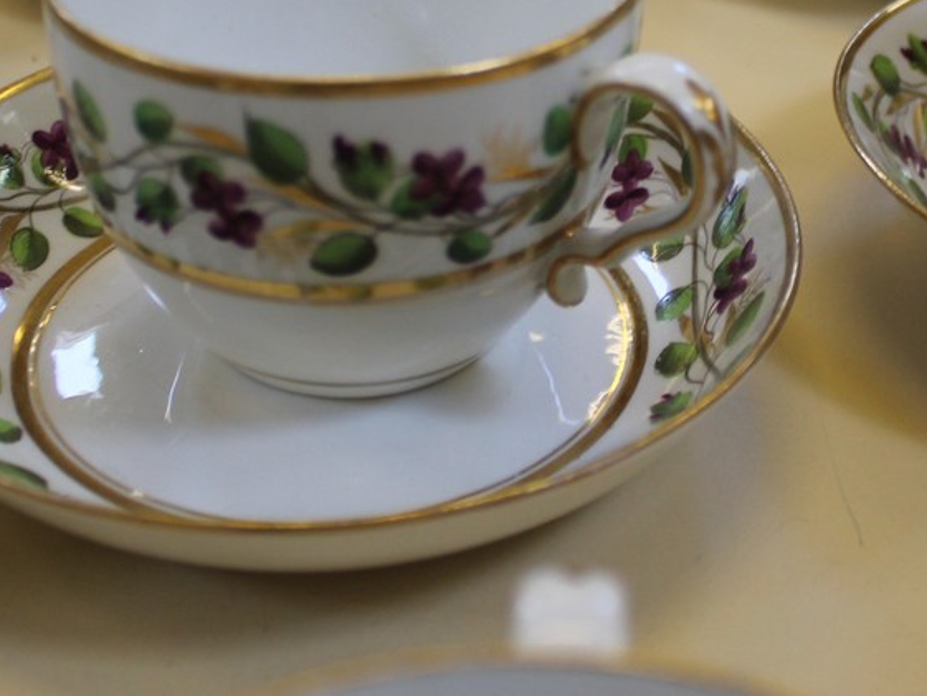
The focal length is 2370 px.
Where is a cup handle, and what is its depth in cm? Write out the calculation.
Pixel: (698, 162)
Edge pixels: (574, 303), (689, 66)
Size in pixels = √((689 − 574)² + (303 − 66)²) = 263 px
True size ≈ 3.6 cm
Depth = focal length × true size / size in pixels = 2370 × 3.6 / 263 = 32.4 cm
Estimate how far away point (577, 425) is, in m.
0.349
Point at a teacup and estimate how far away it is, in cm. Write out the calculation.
Pixel: (367, 109)
Edge pixels: (57, 71), (729, 154)
Size in pixels = √((729 − 57)² + (154 − 71)²) = 677 px
True size ≈ 9.6 cm
Depth = focal length × true size / size in pixels = 2370 × 9.6 / 677 = 33.6 cm
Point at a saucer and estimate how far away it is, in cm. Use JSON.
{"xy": [222, 435], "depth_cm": 34.6}
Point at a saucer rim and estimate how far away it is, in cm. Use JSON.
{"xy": [301, 533], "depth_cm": 30.6}
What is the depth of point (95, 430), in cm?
34.7
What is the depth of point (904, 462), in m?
0.360
